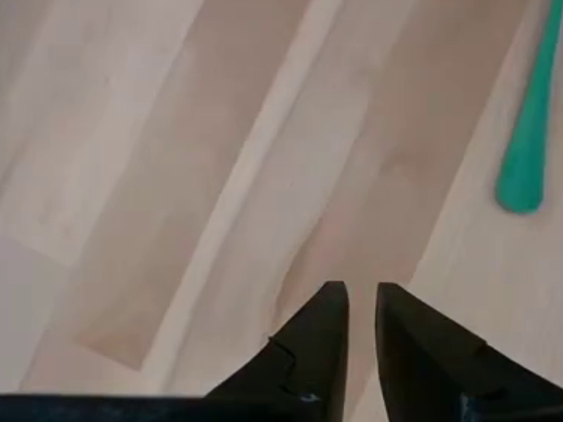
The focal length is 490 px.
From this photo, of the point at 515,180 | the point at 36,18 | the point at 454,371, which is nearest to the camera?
the point at 454,371

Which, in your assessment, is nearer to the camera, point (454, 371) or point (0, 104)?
point (454, 371)

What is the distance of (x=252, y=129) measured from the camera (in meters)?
0.23

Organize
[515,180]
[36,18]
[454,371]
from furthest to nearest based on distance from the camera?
[36,18] > [515,180] > [454,371]

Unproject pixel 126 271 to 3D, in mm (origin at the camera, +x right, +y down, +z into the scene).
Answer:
(-71, 28, 227)

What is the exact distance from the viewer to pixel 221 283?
223 millimetres

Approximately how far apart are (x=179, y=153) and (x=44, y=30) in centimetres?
9.2

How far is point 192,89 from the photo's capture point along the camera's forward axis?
235mm

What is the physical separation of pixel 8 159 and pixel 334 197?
15.6 centimetres

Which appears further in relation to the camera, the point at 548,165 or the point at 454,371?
the point at 548,165

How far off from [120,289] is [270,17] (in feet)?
0.48

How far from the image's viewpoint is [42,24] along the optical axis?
0.798 feet

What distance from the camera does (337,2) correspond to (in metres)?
0.23

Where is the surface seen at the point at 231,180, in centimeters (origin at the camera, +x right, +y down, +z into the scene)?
(-2.3, -1.4, 22.8)

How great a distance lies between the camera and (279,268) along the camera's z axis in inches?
8.74

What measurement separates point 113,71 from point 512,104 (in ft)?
0.62

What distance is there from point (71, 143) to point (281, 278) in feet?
0.39

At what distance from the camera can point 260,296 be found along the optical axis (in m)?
0.22

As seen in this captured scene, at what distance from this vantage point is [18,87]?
0.24m

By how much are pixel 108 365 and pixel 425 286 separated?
0.488ft

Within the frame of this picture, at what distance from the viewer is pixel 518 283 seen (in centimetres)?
21.4

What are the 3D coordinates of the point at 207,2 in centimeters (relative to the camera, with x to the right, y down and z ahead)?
(-3.6, -10.1, 23.9)
